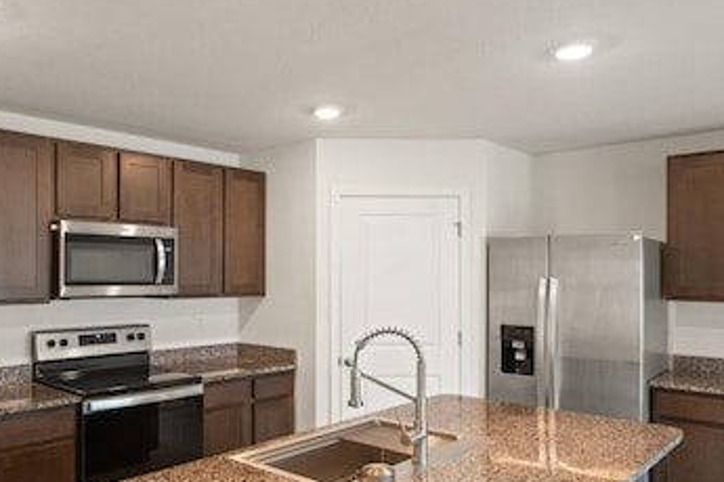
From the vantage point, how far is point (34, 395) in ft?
9.91

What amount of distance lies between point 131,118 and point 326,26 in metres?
1.74

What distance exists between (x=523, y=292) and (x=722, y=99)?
147 centimetres

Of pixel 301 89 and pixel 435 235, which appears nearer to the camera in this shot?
pixel 301 89

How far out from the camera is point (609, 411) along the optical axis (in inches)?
149

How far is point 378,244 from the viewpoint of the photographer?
4.25 metres

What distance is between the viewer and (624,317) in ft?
12.4

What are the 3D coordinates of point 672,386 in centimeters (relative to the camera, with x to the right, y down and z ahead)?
(171, 82, 377)

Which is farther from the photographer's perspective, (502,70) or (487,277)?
(487,277)

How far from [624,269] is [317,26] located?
241 cm

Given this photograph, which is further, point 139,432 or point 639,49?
point 139,432

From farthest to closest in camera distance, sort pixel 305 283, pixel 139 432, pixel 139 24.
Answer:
1. pixel 305 283
2. pixel 139 432
3. pixel 139 24

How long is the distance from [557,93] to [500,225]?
54.1 inches

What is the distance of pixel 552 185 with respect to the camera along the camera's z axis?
16.1 feet

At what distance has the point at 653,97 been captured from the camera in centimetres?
338

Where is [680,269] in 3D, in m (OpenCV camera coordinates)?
(1.86, 0.17, 4.01)

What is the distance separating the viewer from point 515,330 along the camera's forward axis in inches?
163

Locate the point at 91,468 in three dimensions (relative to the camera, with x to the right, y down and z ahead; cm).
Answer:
(-135, 113, 300)

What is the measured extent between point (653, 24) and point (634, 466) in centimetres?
151

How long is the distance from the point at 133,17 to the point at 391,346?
2.71 metres

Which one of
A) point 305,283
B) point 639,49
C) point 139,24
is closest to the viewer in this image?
point 139,24

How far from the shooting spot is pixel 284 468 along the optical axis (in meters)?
2.07

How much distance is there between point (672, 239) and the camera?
404 centimetres
